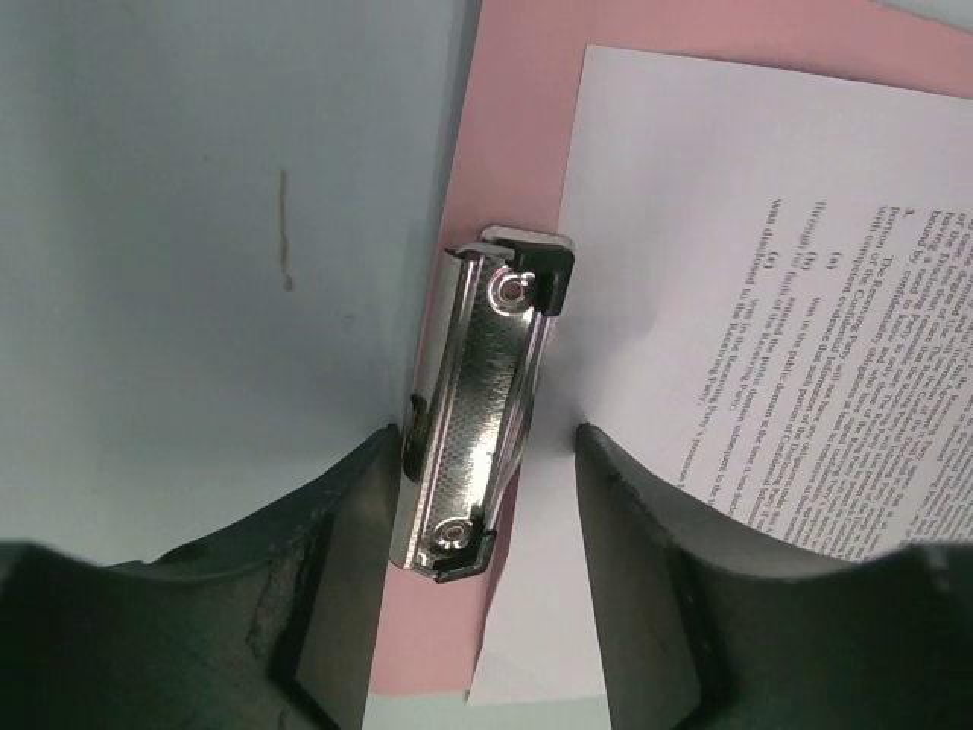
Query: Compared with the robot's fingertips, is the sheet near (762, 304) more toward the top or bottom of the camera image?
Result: The sheet near (762, 304) is nearer the top of the camera image than the robot's fingertips.
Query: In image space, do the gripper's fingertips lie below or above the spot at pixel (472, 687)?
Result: The gripper's fingertips appear above the spot at pixel (472, 687) in the camera image.
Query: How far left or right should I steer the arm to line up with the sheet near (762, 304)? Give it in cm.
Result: Probably 7.2 cm to the right.
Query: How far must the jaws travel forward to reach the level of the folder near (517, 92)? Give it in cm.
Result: The folder near (517, 92): 3.8 cm.
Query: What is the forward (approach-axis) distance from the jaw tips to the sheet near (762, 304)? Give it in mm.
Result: 28 mm from the fingertips.
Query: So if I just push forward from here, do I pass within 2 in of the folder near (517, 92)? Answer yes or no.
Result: No
